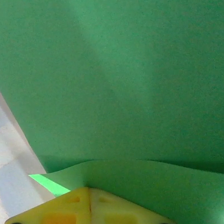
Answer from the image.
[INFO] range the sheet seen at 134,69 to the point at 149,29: 1 centimetre
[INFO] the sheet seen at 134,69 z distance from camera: 5 centimetres
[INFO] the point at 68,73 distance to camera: 7 centimetres
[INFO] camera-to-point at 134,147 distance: 6 centimetres
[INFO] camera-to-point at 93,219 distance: 6 centimetres
